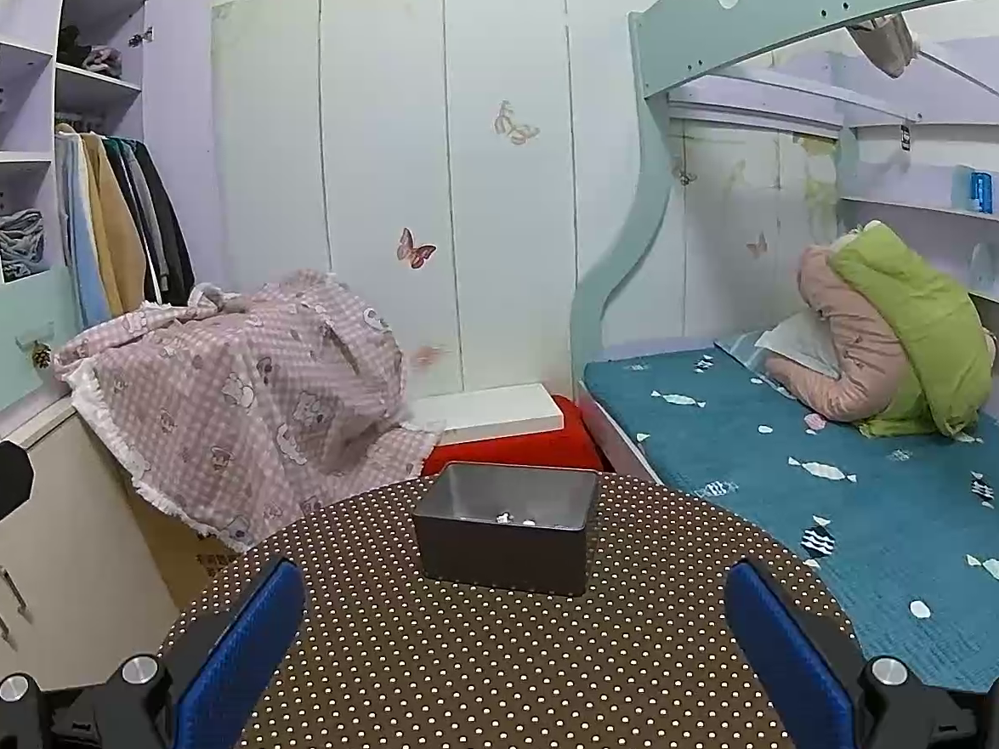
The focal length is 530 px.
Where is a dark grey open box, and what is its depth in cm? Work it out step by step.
Location: (505, 536)
Endpoints: (412, 513), (588, 535)
Size in pixels = sqrt((588 - 412)**2 + (535 - 513)**2) = 177 px
Real size ~ 14.0 cm
Depth = focal length * real size / size in pixels = 530 * 14.0 / 177 = 41.9 cm
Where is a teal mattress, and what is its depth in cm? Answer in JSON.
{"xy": [938, 506], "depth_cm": 83.2}
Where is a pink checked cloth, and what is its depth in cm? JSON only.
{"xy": [258, 405], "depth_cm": 90.0}
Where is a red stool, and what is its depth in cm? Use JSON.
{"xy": [514, 448], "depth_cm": 147.7}
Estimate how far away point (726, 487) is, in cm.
102.3
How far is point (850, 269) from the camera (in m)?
1.19
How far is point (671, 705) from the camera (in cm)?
29.3
